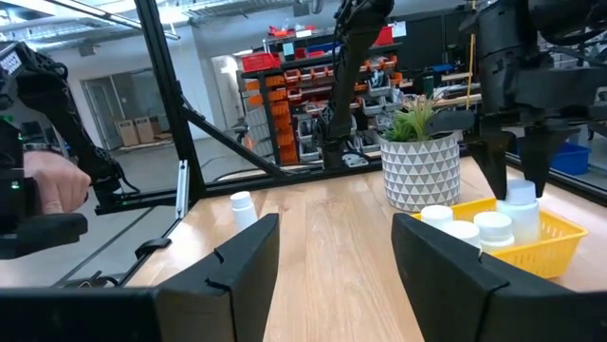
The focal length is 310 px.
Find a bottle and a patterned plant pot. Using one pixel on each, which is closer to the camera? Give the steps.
Bottle: at (519, 205), depth ≈ 33.4 cm
Patterned plant pot: at (420, 162), depth ≈ 49.7 cm
Compare the depths: 33.4 < 49.7
Answer: bottle
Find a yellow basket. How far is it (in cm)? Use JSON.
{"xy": [542, 257], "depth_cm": 31.1}
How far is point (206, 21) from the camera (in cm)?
476.6
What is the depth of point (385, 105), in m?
2.091
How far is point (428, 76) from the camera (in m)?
3.299
